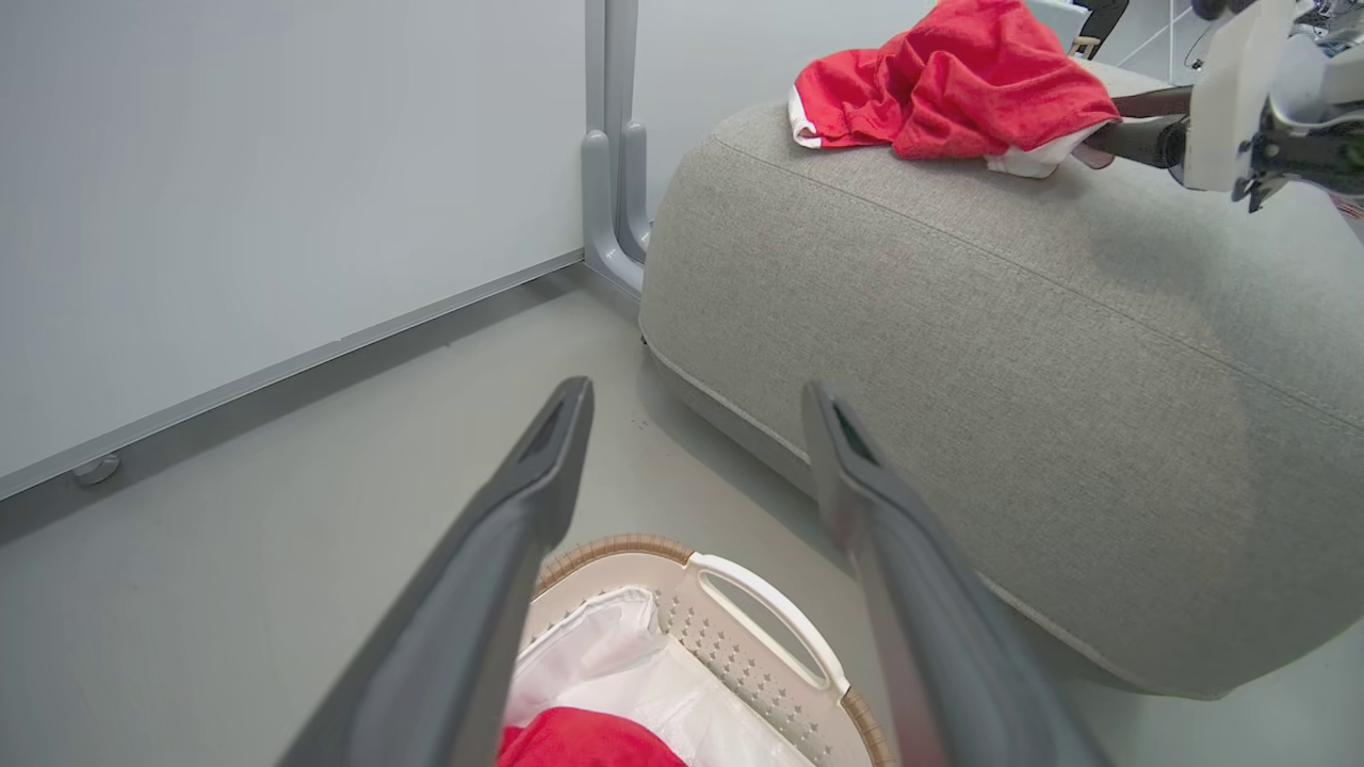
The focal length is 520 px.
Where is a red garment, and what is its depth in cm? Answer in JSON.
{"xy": [968, 88], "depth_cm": 34.5}
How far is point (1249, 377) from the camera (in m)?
0.272
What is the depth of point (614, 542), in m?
0.365
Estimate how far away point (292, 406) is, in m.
0.586
